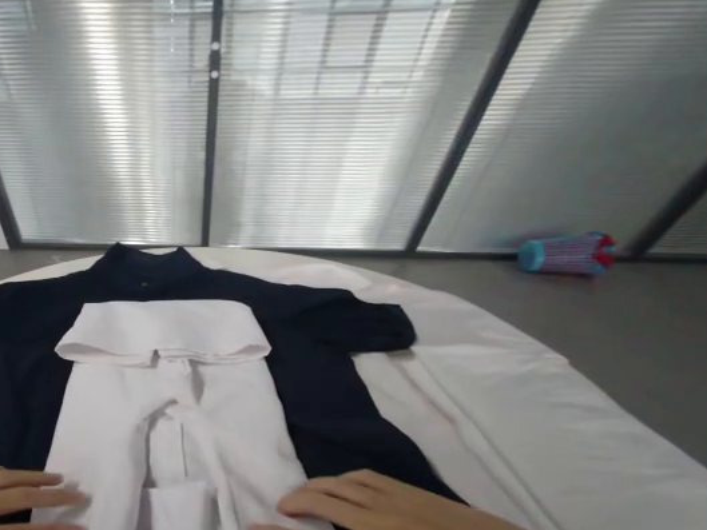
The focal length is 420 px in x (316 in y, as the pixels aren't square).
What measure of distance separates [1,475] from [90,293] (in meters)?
0.363

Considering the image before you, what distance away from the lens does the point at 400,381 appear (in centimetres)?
46.8

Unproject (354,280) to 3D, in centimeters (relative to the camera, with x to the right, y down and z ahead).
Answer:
(-0.2, 3.0, 67.4)

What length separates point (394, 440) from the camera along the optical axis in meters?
0.378

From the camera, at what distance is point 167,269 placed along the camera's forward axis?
1.980ft

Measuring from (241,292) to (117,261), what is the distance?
0.210 metres

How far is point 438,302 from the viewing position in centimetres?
67.3

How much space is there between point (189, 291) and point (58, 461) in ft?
1.127

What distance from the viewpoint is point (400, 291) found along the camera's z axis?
2.228 ft

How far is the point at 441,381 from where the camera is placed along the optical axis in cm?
46.0

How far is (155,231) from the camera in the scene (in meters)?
5.276

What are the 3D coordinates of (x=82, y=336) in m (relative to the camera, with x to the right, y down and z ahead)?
(-0.281, 0.099, 0.390)

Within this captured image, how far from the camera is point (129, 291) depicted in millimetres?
532

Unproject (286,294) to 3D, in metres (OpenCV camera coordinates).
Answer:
(-0.087, 0.052, 0.605)

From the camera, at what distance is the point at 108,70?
326.0 cm
